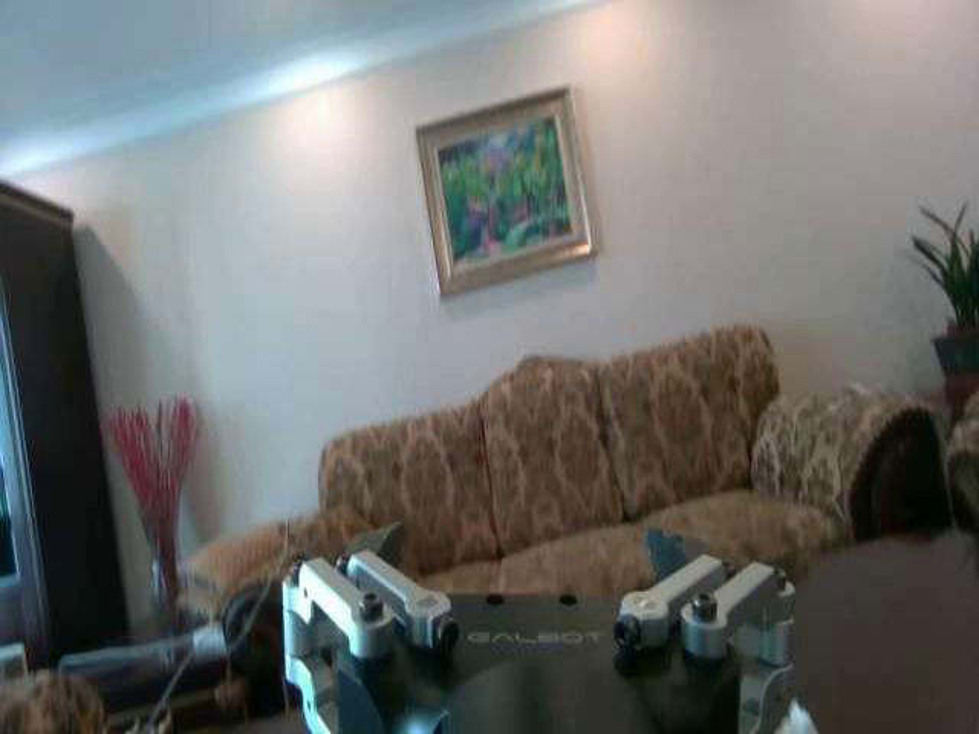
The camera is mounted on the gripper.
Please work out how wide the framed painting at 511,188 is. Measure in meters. 0.79 m
